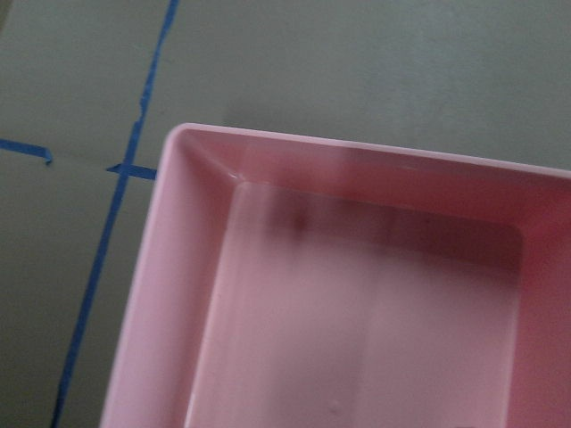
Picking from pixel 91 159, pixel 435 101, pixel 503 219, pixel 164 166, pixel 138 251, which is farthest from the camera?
pixel 91 159

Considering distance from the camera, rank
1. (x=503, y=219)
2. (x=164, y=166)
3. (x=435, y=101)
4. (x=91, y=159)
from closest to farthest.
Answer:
(x=164, y=166)
(x=503, y=219)
(x=435, y=101)
(x=91, y=159)

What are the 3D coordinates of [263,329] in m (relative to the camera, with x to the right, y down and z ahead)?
(-0.018, 0.092, 0.325)

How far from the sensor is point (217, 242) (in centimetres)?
33.5

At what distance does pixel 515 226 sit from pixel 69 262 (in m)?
0.371

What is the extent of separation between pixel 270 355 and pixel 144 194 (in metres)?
0.177

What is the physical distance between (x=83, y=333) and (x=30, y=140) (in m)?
0.197

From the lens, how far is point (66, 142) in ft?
1.297

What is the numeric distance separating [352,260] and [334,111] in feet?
0.413

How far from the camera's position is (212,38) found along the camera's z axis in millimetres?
382

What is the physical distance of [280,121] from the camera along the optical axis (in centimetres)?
35.4

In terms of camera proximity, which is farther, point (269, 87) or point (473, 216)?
point (269, 87)

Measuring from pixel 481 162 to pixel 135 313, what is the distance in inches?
8.34

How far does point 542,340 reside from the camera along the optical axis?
247 mm

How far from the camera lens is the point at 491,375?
0.286 metres

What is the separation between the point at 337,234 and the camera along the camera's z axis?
12.82 inches

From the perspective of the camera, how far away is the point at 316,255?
12.85 inches

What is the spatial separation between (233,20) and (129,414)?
0.331m

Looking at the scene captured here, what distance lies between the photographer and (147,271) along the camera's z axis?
25.0 centimetres

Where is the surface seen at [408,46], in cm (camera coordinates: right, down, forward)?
(10.1, -13.8, 34.2)

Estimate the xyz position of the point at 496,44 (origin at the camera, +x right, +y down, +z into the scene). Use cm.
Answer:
(16.7, -13.4, 32.7)

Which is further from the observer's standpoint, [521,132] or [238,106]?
[238,106]

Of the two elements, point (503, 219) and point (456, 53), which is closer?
point (503, 219)
